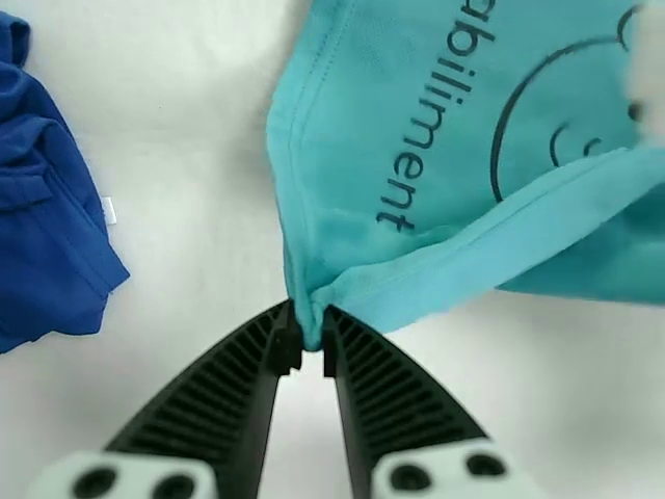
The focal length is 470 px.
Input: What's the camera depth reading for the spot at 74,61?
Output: 21.9 centimetres.
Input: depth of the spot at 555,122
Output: 21.0 centimetres.
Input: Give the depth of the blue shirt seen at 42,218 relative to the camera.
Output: 21.8 centimetres.
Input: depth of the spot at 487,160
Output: 21.5 centimetres.
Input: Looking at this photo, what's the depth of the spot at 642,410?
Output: 25.0 centimetres.
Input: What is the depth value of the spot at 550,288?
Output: 22.1 centimetres.
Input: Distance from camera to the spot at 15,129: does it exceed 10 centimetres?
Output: Yes.
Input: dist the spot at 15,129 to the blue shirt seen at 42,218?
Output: 4.1 centimetres.
